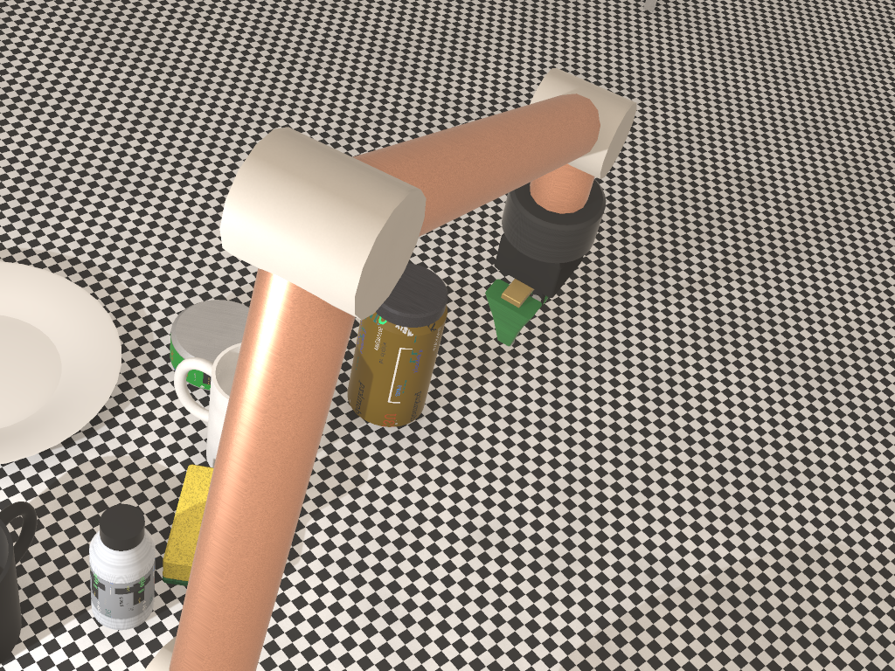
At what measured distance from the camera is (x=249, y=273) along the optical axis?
1190 mm

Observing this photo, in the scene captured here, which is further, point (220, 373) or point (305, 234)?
point (220, 373)

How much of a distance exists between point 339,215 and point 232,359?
525 mm

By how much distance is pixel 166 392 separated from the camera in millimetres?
1070

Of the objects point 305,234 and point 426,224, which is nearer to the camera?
point 305,234

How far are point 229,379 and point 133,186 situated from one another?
0.33 metres

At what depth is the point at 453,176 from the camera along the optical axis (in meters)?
0.60

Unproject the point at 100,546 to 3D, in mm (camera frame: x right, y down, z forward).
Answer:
(-237, 144, 856)

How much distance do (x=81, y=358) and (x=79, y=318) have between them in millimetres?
44

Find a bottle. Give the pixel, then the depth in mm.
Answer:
[122,569], 857 mm

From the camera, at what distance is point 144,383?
1073 mm

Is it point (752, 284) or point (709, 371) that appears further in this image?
point (752, 284)

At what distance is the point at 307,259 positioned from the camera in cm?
49.6

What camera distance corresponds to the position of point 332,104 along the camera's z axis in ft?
4.60

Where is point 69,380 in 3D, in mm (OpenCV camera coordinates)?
(-317, 38, 1051)

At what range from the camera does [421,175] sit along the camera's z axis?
568mm

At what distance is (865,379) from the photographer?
1.24 metres

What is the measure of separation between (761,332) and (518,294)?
0.37 metres
